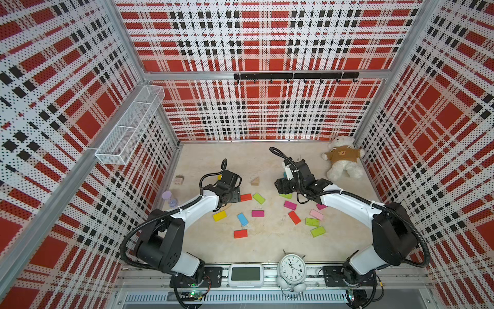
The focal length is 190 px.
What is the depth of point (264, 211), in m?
0.925
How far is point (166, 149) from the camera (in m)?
1.174
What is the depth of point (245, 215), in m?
0.924
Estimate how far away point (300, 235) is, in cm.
85.9
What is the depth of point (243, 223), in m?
0.890
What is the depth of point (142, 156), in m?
0.930
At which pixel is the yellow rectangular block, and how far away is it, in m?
(219, 215), 0.914 m
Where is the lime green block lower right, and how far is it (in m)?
(313, 222), 0.883 m
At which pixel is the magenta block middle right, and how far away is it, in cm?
(287, 204), 94.7 cm
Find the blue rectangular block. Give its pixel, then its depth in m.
(243, 220), 0.903 m
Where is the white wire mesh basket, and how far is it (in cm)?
(116, 149), 69.3 cm
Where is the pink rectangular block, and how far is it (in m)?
(314, 213), 0.916 m
